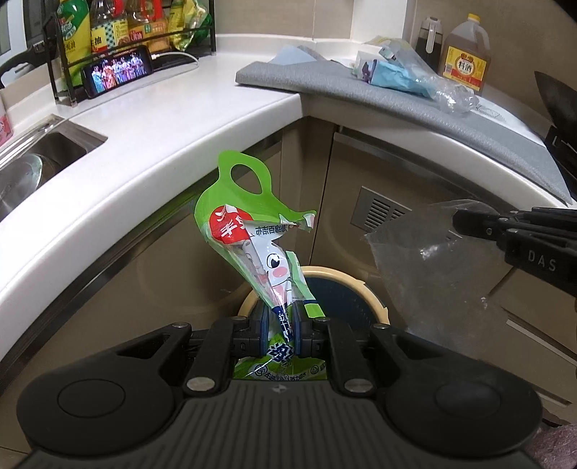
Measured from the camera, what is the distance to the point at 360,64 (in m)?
0.407

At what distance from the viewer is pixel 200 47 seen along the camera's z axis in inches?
22.24

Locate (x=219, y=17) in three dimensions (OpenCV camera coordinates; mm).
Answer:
(-171, -620, 534)

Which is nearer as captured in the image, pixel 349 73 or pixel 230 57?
pixel 349 73

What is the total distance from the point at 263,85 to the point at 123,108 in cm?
21.5

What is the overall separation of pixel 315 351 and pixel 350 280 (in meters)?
0.459

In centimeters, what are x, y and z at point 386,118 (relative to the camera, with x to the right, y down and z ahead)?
(13.3, -15.6, 29.5)

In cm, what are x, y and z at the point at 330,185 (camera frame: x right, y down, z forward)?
(8.6, -9.8, 45.3)

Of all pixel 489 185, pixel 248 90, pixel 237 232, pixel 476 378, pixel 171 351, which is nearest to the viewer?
pixel 476 378

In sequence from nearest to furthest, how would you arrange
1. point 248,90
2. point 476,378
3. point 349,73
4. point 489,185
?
point 476,378 < point 489,185 < point 248,90 < point 349,73

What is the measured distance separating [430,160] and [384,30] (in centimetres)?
52.4

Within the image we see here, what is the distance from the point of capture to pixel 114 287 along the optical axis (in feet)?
0.703

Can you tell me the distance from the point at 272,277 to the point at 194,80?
1.370ft

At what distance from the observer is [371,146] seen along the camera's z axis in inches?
14.08

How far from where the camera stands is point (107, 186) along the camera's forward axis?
7.21 inches

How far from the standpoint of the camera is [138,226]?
0.213 m

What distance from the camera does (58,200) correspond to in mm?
173

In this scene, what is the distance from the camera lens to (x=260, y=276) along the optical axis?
15.1cm

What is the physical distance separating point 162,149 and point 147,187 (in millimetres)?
47

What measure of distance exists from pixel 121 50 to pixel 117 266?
0.525 m

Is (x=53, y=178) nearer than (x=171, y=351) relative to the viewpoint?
No

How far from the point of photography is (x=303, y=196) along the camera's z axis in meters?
0.507

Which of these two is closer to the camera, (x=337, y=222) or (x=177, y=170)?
(x=177, y=170)
